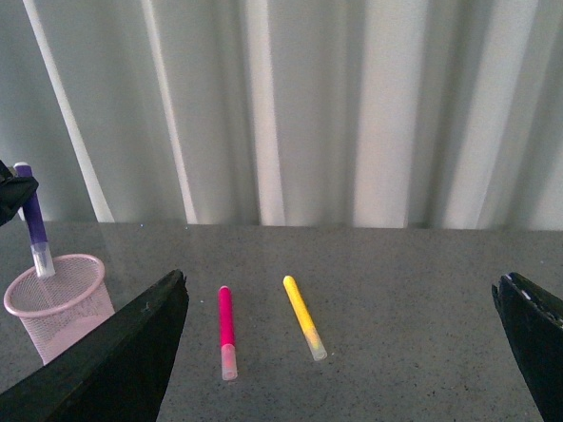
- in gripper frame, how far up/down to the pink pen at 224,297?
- Down by 28.8 centimeters
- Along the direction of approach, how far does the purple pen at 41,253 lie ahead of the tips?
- 22.9 centimeters
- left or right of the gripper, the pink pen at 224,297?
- Left
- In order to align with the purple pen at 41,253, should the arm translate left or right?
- Left
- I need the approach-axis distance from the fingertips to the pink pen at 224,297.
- 28.4 centimeters
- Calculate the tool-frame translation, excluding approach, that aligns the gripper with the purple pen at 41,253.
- Left by 28.0 centimeters / down by 17.2 centimeters
